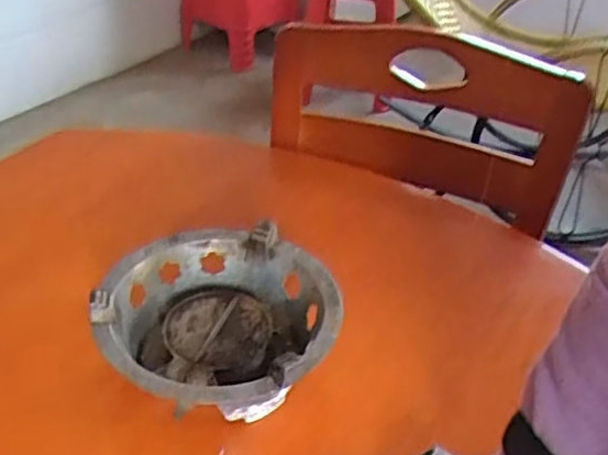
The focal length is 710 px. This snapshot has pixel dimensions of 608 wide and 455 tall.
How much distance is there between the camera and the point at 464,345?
65.1 cm

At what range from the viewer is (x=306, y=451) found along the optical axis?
0.562 m

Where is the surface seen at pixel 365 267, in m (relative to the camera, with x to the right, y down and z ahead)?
(0.063, 0.041, 0.724)

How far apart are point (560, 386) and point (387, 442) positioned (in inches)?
7.81

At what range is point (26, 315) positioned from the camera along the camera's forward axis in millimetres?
635

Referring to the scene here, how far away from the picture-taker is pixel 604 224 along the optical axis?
2.350 meters

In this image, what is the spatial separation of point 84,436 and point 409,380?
0.901 ft

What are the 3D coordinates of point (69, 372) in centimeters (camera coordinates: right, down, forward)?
(-20.0, 12.3, 59.8)

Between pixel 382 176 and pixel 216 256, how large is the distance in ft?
1.133

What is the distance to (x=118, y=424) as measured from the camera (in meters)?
0.566

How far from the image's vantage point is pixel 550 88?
1003mm

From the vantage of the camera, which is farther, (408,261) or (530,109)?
(530,109)

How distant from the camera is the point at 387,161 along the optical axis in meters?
0.967

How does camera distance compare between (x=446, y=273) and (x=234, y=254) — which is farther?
(x=446, y=273)

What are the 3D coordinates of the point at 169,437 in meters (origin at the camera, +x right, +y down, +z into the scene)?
(-0.106, 0.166, 0.553)

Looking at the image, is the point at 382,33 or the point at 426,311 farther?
the point at 382,33

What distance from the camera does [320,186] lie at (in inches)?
35.04

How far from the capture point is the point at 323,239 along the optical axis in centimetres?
80.2

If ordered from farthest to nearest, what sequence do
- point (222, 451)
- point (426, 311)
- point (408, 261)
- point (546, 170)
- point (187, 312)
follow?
1. point (546, 170)
2. point (408, 261)
3. point (426, 311)
4. point (187, 312)
5. point (222, 451)

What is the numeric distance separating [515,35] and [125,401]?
2.266 meters

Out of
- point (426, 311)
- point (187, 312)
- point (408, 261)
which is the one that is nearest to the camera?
point (187, 312)

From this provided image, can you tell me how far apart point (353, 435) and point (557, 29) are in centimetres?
233.5

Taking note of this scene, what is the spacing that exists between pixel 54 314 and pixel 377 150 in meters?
0.509
